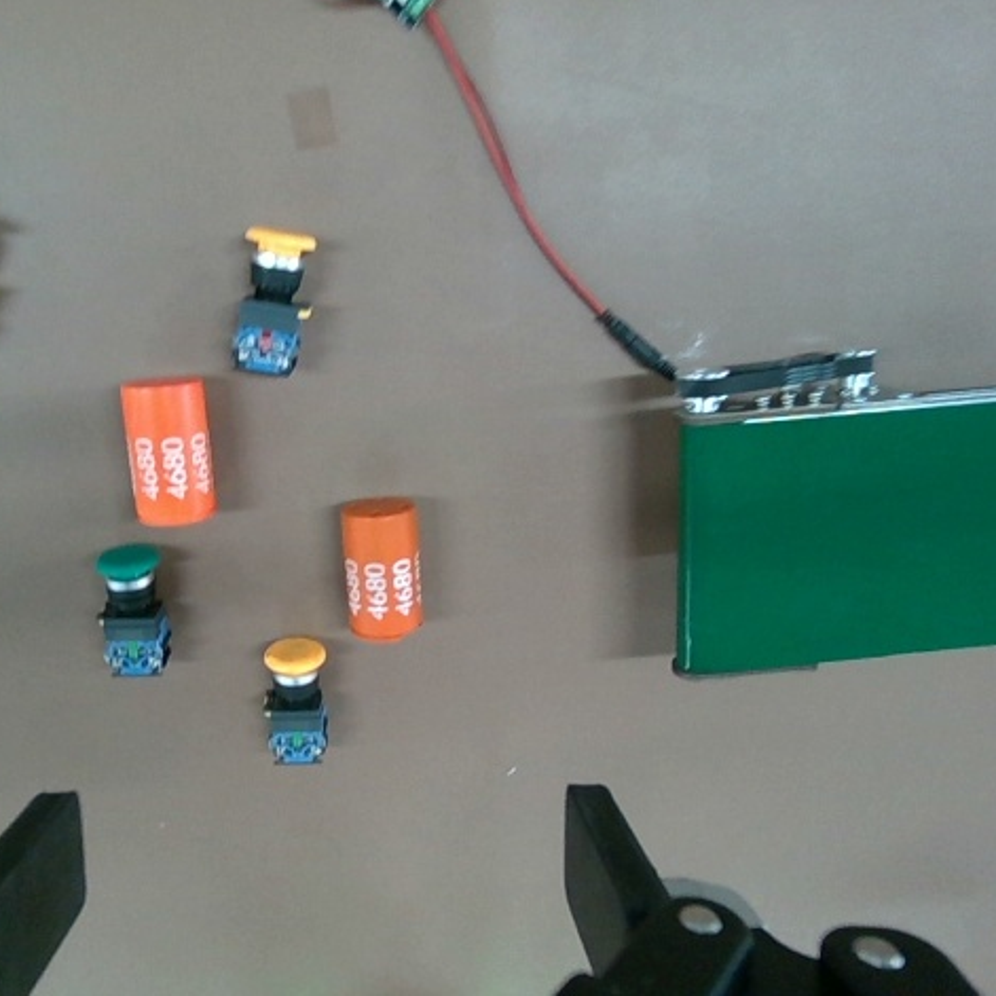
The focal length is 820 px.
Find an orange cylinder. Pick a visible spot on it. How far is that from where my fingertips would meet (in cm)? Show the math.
Where the fingertips would meet: at (329, 807), depth: about 16.4 cm
Orange cylinder: at (166, 409), depth: about 45.6 cm
Ahead = object depth - fingertip depth = 45.6 - 16.4 = 29.2 cm
Right of the fingertips: about -10.9 cm
Down from the fingertips: about -11.1 cm
Straight-line distance = sqrt(ahead^2 + right^2 + down^2) = sqrt(29.2^2 + (-10.9)^2 + (-11.1)^2) = 33.1 cm
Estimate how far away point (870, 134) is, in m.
0.462
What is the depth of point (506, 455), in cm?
50.9
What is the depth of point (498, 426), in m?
0.503
